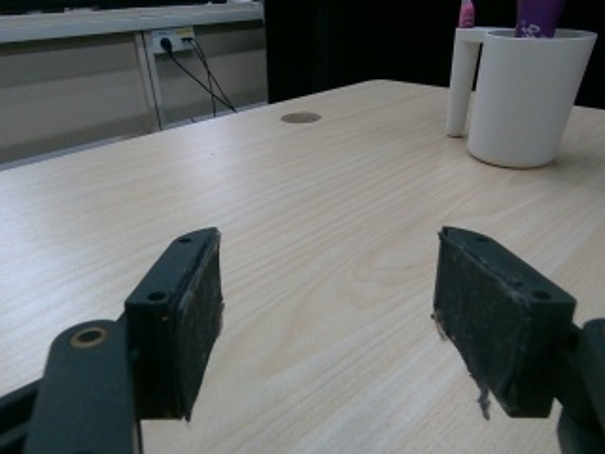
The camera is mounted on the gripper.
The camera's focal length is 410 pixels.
How distant is the mug at pixel (522, 93) from the spot at (473, 434)?
(A) 255 millimetres (B) 390 millimetres (C) 108 millimetres (D) 166 millimetres
A
Give the 3D distance separating the spot at (114, 169) and the spot at (125, 337).
(A) 331 millimetres (B) 628 millimetres (C) 2263 millimetres (D) 1192 millimetres
A
Check if the spot at (93, 214) is closer to camera than the spot at (473, 434).
(A) Yes (B) No
B
Where along the depth axis is the mug at pixel (522, 93), counting from the camera?
(A) 584 millimetres (B) 300 millimetres
B
